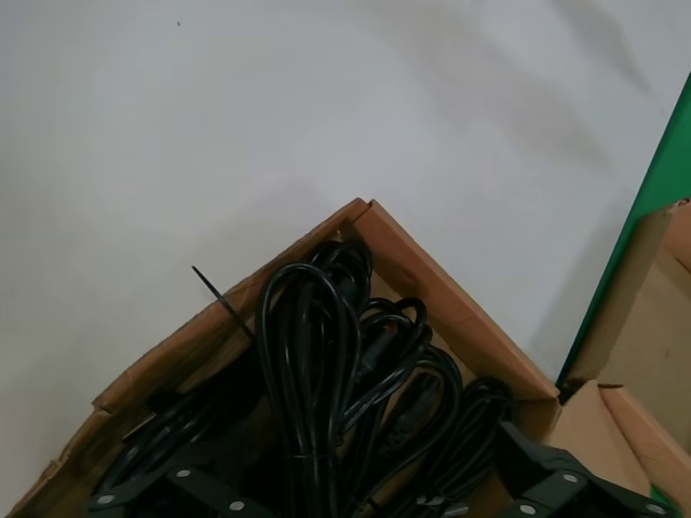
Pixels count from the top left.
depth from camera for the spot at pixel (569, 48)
The spot at pixel (569, 48) has a depth from the camera of 50 cm.
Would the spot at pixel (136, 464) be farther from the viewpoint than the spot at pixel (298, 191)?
No
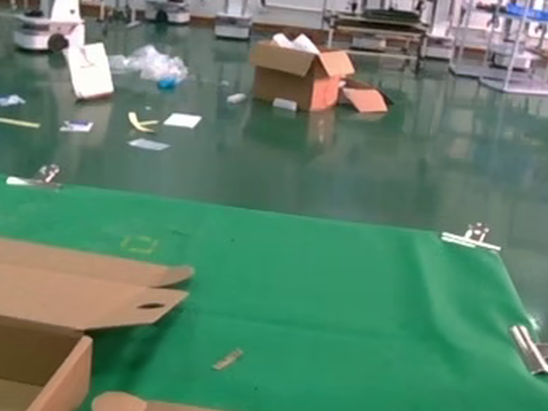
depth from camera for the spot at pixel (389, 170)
The spot at pixel (389, 170) has a depth from the camera of 358 cm.
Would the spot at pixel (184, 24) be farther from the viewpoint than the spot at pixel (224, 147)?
Yes
